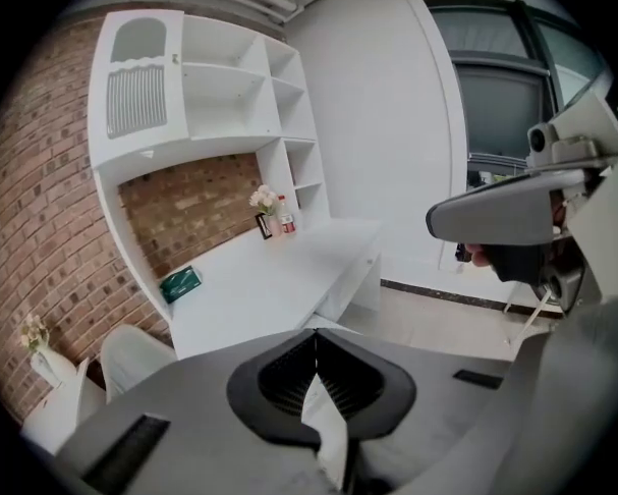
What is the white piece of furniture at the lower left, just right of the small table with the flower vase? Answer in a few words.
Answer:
A white chair
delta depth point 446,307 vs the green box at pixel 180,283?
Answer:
43.3 centimetres.
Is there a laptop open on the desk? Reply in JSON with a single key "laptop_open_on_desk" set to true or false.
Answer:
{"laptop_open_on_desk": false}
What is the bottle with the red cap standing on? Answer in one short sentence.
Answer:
The bottle is standing on the white desk.
